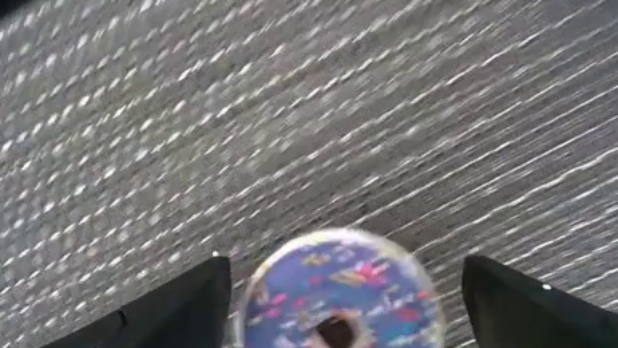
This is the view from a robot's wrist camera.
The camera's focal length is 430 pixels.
1. Estimate how far from the lens the grey mat at pixel column 281, row 117 is.
[A] 3.1 cm [B] 7.7 cm [C] 12.2 cm [D] 4.9 cm
C
2. Estimate how far from the lens the spot at pixel column 3, row 185 is.
[A] 9.0 cm [B] 12.7 cm
B
3. Estimate how far from the lens the spot at pixel column 562, row 55 is.
[A] 24.6 cm [B] 11.6 cm [C] 51.9 cm
B
4. Estimate how far from the lens the spot at pixel column 281, row 339 is.
[A] 10.1 cm [B] 43.1 cm [C] 20.9 cm [D] 4.9 cm
A
5. Estimate how far from the lens the spot at pixel column 150, row 343 is.
[A] 3.3 cm [B] 6.4 cm [C] 12.6 cm [D] 24.6 cm
B
6. Estimate how far from the lens the spot at pixel column 201, row 324 is.
[A] 8.4 cm [B] 84.3 cm [C] 39.1 cm [D] 18.1 cm
A
7. Of the spot at pixel column 173, row 22 and the spot at pixel column 529, row 336, which lies nearer to the camera?
[A] the spot at pixel column 529, row 336 [B] the spot at pixel column 173, row 22
A
8. Find the real distance, not the image one, between the spot at pixel column 281, row 339 and the grey mat at pixel column 281, row 117.
[A] 11.5 cm [B] 5.9 cm
B
